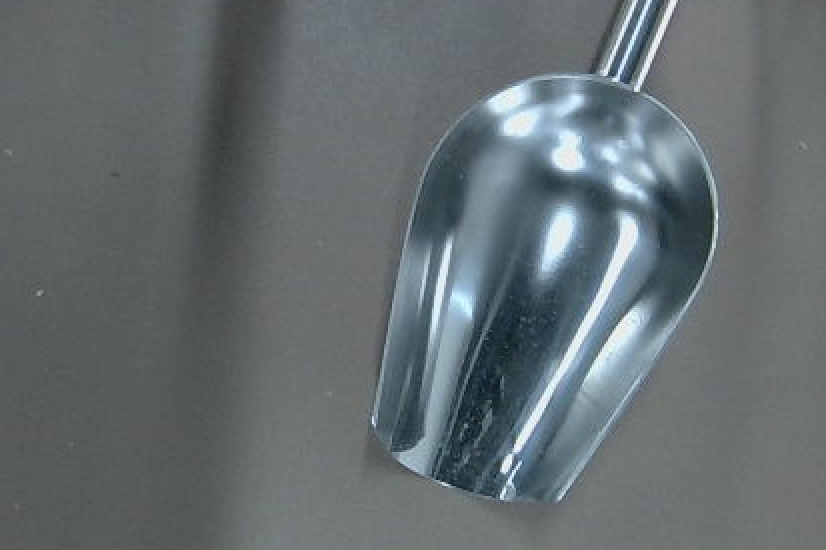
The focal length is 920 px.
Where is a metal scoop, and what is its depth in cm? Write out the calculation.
Position in the image: (549, 297)
Edges: (488, 97), (719, 212)
Span in the image = √((719 - 488)² + (212 - 97)²) = 258 px
Physical span ≈ 8.4 cm
Depth = focal length × physical span / span in the image = 920 × 8.4 / 258 = 30.0 cm
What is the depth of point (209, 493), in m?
0.331
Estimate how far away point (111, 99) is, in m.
0.339
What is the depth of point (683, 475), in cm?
33.8
